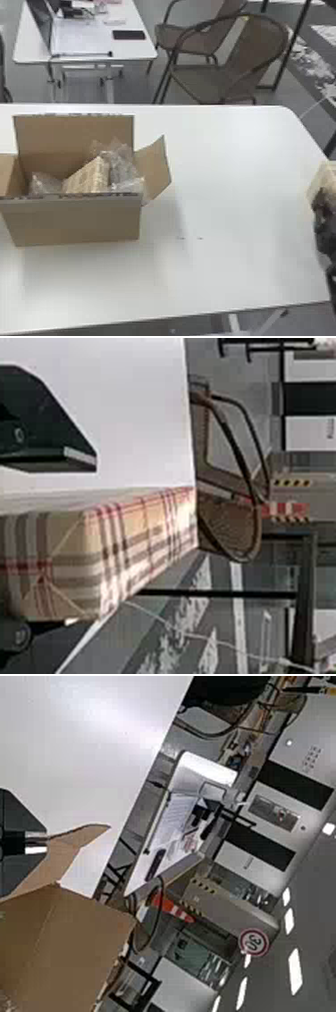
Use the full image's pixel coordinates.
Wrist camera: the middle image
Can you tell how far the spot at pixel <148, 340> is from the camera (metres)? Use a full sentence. Looking through the camera, the spot at pixel <148, 340> is about 0.475 metres away.
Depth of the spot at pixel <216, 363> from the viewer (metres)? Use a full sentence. The spot at pixel <216, 363> has a depth from the camera of 4.607 metres.
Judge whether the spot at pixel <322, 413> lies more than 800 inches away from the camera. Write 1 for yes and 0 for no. 0
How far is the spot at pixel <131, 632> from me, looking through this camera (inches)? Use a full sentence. From where the picture was taken, the spot at pixel <131, 632> is about 99.6 inches away.
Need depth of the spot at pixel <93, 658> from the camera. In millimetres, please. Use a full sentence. In this image, the depth of the spot at pixel <93, 658> is roughly 2179 millimetres.
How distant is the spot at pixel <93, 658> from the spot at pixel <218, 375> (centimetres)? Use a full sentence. The straight-line distance between the spot at pixel <218, 375> and the spot at pixel <93, 658> is 336.4 centimetres.
